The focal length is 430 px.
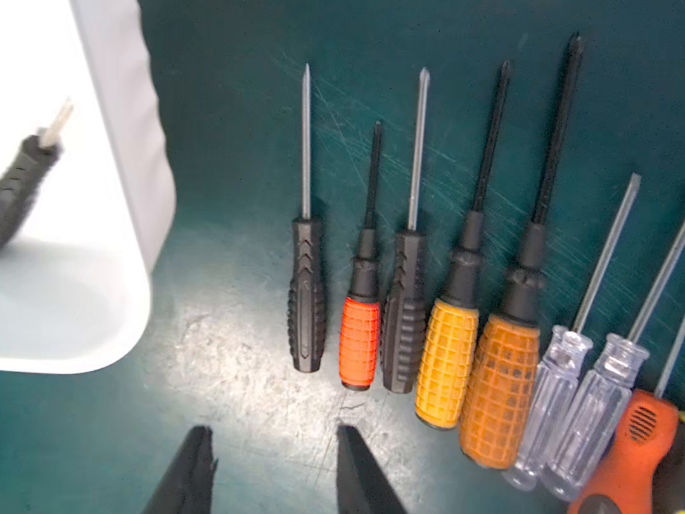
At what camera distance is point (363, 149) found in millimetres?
214

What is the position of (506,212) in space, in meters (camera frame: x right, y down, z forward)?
(0.074, -0.021, 0.217)

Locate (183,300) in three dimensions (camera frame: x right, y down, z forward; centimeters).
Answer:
(-9.1, 2.2, 23.1)

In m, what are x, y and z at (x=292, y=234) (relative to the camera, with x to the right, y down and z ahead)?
(-0.026, -0.011, 0.212)

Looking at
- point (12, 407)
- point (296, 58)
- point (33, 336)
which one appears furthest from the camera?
point (12, 407)

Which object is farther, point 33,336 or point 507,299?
point 507,299

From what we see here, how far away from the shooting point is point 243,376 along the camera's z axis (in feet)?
0.778

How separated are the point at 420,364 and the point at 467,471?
2.52 inches

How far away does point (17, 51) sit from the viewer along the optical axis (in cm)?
15.0

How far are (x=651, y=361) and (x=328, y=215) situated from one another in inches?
6.17

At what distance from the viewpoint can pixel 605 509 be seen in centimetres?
21.5

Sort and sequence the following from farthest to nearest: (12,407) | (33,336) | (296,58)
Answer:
(12,407) → (296,58) → (33,336)

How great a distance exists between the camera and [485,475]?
9.45 inches

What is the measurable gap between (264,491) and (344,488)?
16.9cm

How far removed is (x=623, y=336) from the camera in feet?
0.737

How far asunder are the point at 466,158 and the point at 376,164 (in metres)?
0.041

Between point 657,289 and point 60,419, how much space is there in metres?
0.325

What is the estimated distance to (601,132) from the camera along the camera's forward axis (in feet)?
0.688

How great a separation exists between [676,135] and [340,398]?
18.7 cm

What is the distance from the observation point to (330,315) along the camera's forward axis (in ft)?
0.750

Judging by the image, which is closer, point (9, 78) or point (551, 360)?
point (9, 78)

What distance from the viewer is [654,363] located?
0.226 meters
